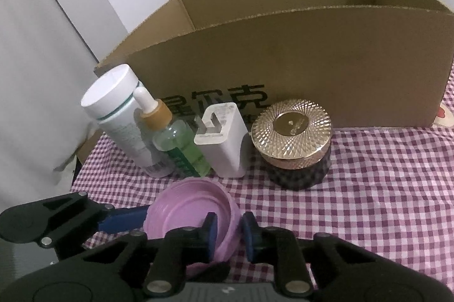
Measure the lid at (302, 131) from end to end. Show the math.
Real span ~ 5.5 cm
Endpoints: (253, 143), (331, 125)
Apparent span = sqrt((331 - 253)**2 + (143 - 125)**2) = 80 px
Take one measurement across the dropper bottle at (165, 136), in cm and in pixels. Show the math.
Real span ~ 3.0 cm
Endpoints: (155, 147), (182, 120)
Apparent span = sqrt((182 - 155)**2 + (147 - 120)**2) = 38 px
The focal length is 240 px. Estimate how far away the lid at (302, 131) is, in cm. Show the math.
Depth = focal length * real span / apparent span = 240 * 5.5 / 80 = 16.5 cm
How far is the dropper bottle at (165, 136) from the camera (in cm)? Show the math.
Depth = focal length * real span / apparent span = 240 * 3.0 / 38 = 18.9 cm
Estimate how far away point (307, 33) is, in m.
0.125
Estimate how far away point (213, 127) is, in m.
0.173
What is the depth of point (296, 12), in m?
0.114
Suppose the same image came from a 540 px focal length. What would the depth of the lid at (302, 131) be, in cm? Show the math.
Depth = focal length * real span / apparent span = 540 * 5.5 / 80 = 37.1 cm
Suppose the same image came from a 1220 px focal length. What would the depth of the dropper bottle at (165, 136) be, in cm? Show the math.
Depth = focal length * real span / apparent span = 1220 * 3.0 / 38 = 96.3 cm
